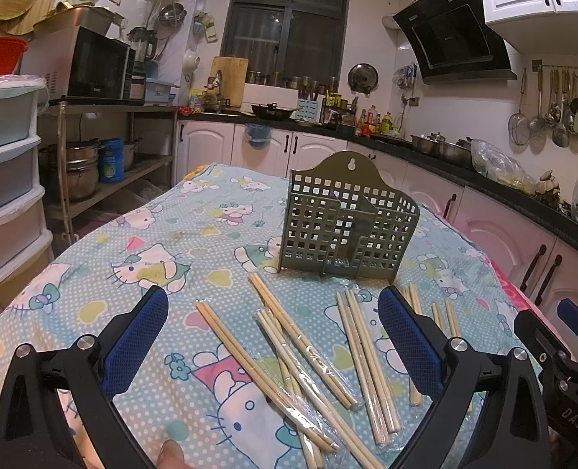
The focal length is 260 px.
<question>How far does point (279,198) lie from the point of view of this shot, in cm?</question>
<answer>61.8</answer>
<question>Point (368,164) is less than 20 cm from camera, true?</question>
<answer>No.</answer>
<question>Find which of point (103,63) and point (430,274) lies farther from the camera.</question>
<answer>point (103,63)</answer>
